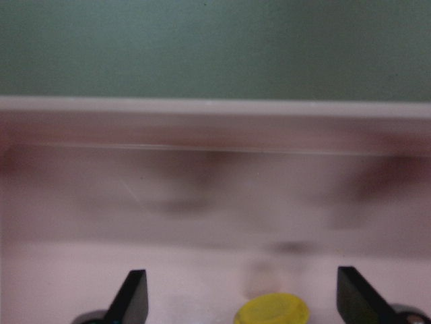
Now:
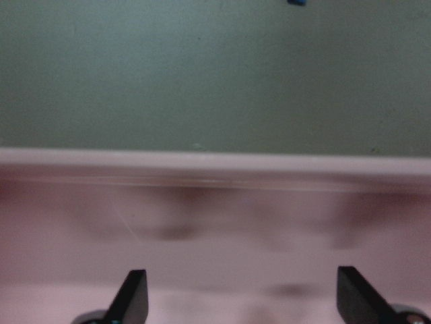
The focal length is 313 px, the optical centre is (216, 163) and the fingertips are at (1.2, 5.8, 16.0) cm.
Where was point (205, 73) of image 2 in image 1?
[210, 39]
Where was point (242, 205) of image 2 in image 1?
[245, 171]
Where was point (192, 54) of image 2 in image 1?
[198, 20]
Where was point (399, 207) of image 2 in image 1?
[404, 173]
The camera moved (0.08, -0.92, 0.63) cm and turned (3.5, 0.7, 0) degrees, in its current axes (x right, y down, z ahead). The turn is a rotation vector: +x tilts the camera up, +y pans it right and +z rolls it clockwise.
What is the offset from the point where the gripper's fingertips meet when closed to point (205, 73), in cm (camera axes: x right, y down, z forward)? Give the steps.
Match in image 1: (210, 39)
Lens distortion: small
Without the rotation = (210, 39) rotated by (-3.5, -0.7, 0) degrees = (206, 61)
Disparity in y = 61 - 73 = -12 px
Pixels from centre = 61 - 163 = -102 px
Depth = (focal length × move down - pixels from centre × move ahead) / disparity = (313 × (-0.92) - (-102) × 0.63) / (-12) = (-287.96 - (-64.26)) / (-12) = -223.7 / (-12) = 18.6 cm
Right of the camera = (x - centre x) × depth / focal length = (205 - 216) × 18.6 / 313 = -0.7 cm
Down from the camera = (y - centre y) × depth / focal length = (73 - 163) × 18.6 / 313 = -5.3 cm
Offset = (right, down, depth) - fingertips = (-0.7, -5.3, 18.6) - (1.2, 5.8, 16.0) = (-1.9, -11.1, 2.6) cm
If I closed now, would that point be between the fingertips? no
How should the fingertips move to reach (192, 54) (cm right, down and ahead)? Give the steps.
Match in image 1: (198, 20)
Lens distortion: small
Without the rotation = (198, 20) rotated by (-3.5, -0.7, 0) degrees = (195, 42)
Disparity in y = 42 - 54 = -12 px
Pixels from centre = 42 - 163 = -121 px
Depth = (focal length × move down - pixels from centre × move ahead) / disparity = (313 × (-0.92) - (-121) × 0.63) / (-12) = (-287.96 - (-76.23)) / (-12) = -211.73 / (-12) = 17.6 cm
Right of the camera = (x - centre x) × depth / focal length = (192 - 216) × 17.6 / 313 = -1.3 cm
Down from the camera = (y - centre y) × depth / focal length = (54 - 163) × 17.6 / 313 = -6.1 cm
Offset = (right, down, depth) - fingertips = (-1.3, -6.1, 17.6) - (1.2, 5.8, 16.0) = (-2.5, -11.9, 1.6) cm
If I closed now, would that point be between the fingertips? no
